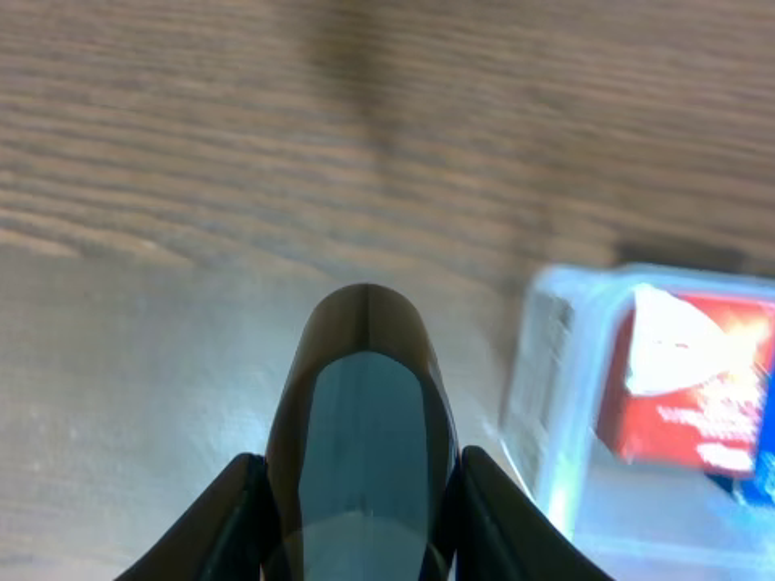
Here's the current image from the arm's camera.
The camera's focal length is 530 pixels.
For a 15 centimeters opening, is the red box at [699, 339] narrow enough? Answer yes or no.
Yes
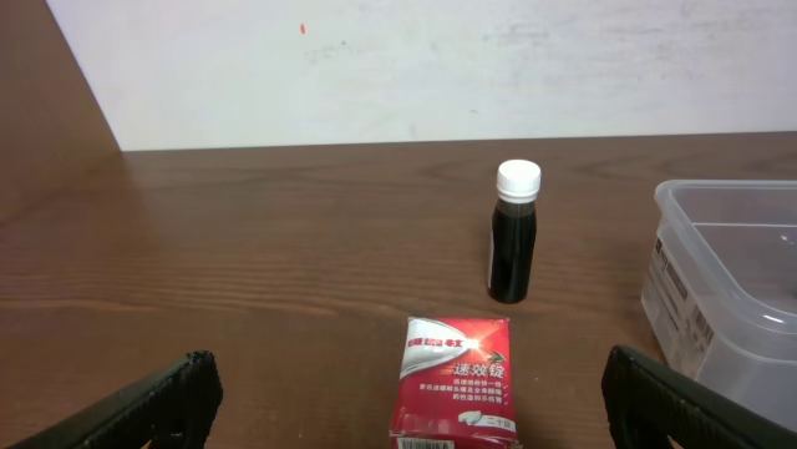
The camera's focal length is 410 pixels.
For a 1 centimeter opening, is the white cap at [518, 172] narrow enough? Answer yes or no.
No
